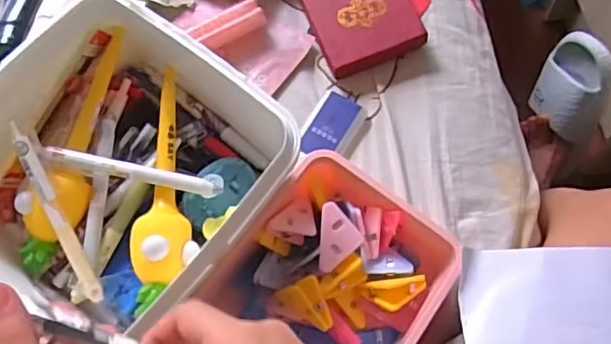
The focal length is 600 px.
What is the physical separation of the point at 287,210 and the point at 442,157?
0.467 feet

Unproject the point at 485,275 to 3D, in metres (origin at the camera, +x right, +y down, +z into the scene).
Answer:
(0.128, 0.074, 0.422)

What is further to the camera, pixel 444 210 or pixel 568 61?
pixel 568 61

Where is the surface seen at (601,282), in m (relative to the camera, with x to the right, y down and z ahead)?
(0.206, 0.077, 0.412)

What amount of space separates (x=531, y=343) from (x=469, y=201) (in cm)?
13.0

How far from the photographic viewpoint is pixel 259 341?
255mm

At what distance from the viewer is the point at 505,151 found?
0.514 meters

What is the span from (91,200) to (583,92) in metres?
0.666

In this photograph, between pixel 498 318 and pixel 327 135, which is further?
pixel 327 135

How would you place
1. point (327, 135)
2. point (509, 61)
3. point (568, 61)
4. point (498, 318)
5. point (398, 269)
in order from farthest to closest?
point (509, 61)
point (568, 61)
point (327, 135)
point (398, 269)
point (498, 318)

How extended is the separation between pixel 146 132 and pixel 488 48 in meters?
0.319

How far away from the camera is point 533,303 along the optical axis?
0.410m

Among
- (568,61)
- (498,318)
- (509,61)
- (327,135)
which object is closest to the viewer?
(498,318)

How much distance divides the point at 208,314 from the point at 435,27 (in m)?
0.367

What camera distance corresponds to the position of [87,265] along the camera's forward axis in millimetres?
414

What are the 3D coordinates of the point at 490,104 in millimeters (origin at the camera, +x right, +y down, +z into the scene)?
(164, -60, 526)

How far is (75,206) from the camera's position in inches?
17.05

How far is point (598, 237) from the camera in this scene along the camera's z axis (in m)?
0.469

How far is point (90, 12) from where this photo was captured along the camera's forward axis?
435 millimetres

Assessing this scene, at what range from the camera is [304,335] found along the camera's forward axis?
0.441 m

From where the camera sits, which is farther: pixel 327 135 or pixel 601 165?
pixel 601 165

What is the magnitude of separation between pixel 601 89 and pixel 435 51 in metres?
0.397

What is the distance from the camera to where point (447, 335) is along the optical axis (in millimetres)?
441
